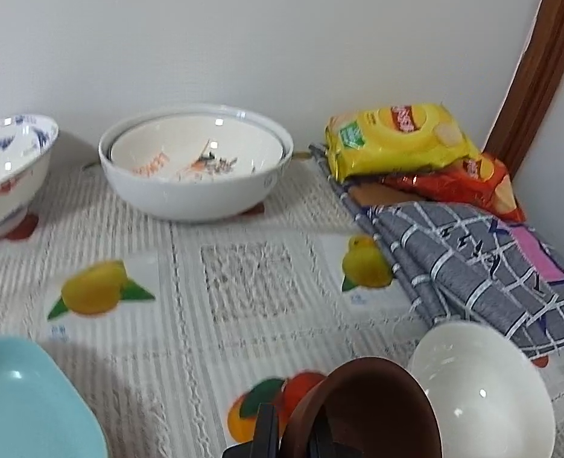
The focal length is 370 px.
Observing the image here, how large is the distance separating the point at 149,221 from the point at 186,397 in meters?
0.19

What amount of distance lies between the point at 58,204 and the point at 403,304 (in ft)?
1.22

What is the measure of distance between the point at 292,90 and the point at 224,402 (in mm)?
396

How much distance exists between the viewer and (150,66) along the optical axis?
1.299 feet

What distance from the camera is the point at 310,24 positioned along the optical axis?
421 millimetres

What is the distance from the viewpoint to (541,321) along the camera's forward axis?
0.31m

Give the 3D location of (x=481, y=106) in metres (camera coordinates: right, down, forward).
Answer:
(0.342, -0.237, 0.566)

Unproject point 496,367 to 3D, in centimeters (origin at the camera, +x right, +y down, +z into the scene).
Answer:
(15.8, 9.3, 22.3)

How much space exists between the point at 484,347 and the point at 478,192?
0.27 metres

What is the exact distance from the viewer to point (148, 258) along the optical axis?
0.30 m

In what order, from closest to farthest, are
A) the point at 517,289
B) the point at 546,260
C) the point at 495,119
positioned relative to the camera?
the point at 517,289, the point at 546,260, the point at 495,119

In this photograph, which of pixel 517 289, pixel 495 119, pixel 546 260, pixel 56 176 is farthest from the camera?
pixel 495 119

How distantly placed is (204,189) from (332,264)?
0.441 feet

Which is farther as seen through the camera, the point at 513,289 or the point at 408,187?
the point at 408,187

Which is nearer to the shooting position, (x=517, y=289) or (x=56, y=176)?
(x=517, y=289)

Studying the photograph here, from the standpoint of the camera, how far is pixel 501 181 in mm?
435

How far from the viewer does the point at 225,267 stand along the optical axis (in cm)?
31.5

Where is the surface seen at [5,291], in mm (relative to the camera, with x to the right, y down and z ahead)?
(-240, 38, 254)

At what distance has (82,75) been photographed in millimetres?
369

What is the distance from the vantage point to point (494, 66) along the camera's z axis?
51.6 cm

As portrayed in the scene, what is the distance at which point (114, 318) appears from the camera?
0.835 feet

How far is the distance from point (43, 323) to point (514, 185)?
74.1 centimetres

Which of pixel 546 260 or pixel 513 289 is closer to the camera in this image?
pixel 513 289
